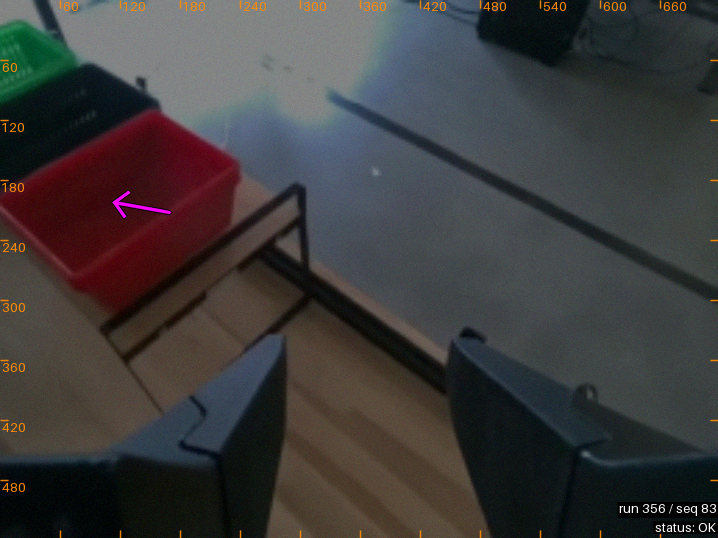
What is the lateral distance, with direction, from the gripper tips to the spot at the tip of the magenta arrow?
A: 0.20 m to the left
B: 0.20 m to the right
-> A
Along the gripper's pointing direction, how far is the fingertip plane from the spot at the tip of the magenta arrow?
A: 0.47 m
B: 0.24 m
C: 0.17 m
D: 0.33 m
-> D
